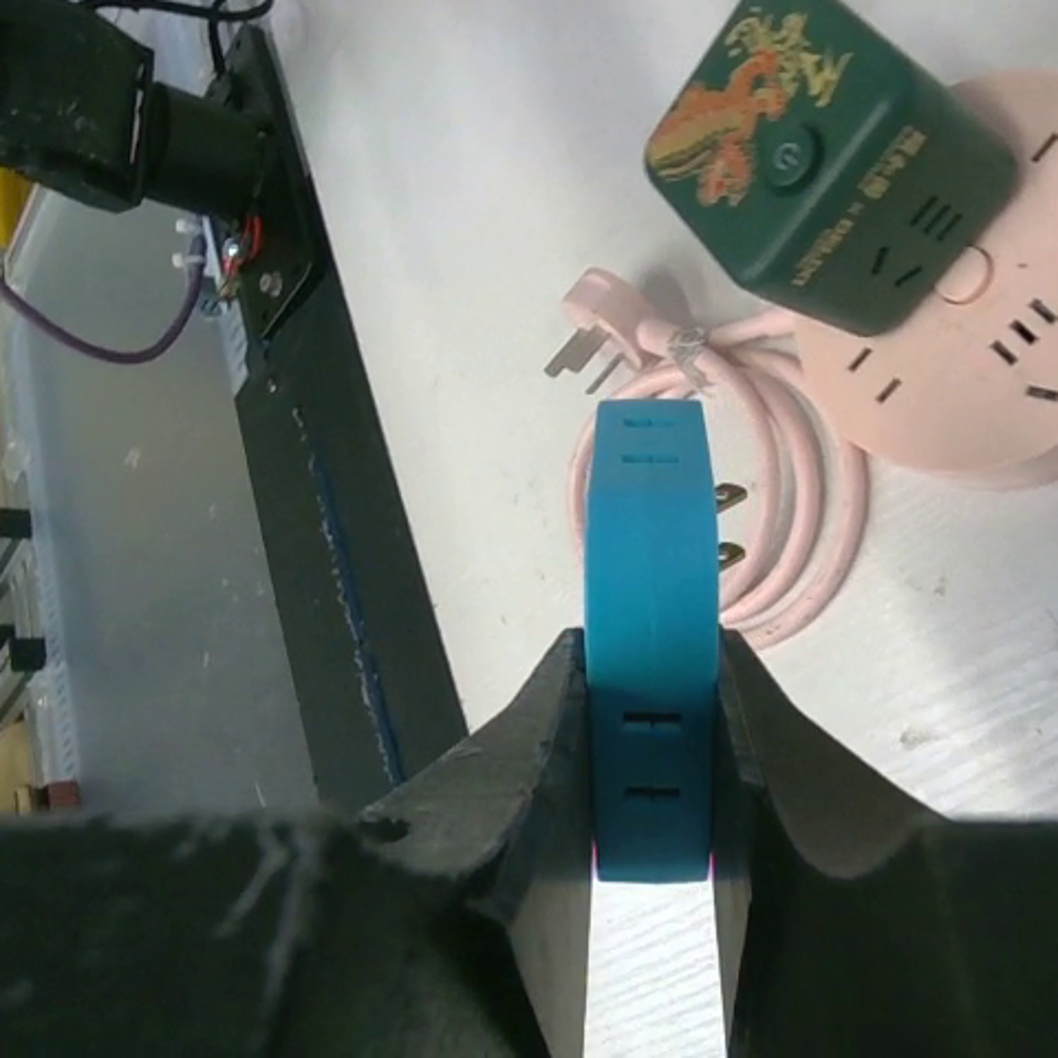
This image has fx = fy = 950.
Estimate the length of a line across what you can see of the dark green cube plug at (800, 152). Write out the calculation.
Actual span ~ 7.4 cm
Endpoints: (697, 70), (946, 267)
Span in pixels = sqrt((946 - 697)**2 + (267 - 70)**2) = 318 px
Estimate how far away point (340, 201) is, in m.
0.495
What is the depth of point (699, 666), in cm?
11.6
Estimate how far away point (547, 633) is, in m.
0.369
